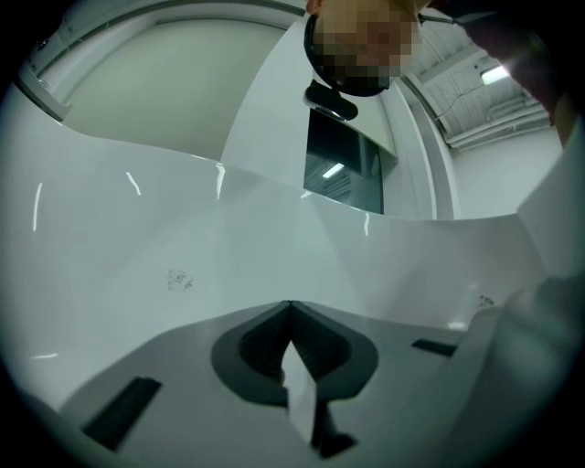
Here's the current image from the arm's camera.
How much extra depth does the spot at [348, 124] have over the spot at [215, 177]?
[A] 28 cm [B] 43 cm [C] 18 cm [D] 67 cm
B
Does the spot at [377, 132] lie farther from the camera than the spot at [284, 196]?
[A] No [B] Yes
B
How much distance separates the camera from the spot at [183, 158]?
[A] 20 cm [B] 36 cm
A
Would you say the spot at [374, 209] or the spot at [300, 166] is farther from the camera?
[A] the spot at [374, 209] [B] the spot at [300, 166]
A
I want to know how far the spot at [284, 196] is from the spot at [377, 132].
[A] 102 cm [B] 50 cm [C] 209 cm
A
